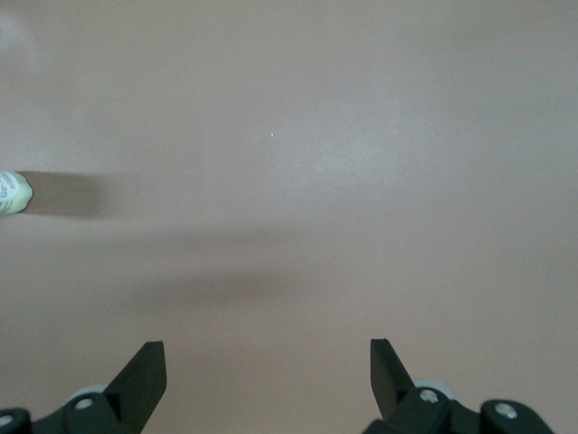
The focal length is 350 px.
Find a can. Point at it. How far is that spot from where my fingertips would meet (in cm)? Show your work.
Where the fingertips would meet: at (268, 345), depth ≈ 16.4 cm
Can: at (13, 193), depth ≈ 56.1 cm
Forward = object depth − fingertip depth = 56.1 − 16.4 = 39.7 cm
Right of the fingertips ≈ -44.1 cm
Down from the fingertips ≈ -9.9 cm
Total distance = √(forward² + right² + down²) = √(39.7² + (-44.1)² + (-9.9)²) = 60.2 cm
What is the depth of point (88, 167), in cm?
60.4
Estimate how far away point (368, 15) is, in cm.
58.1
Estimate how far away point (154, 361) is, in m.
0.14
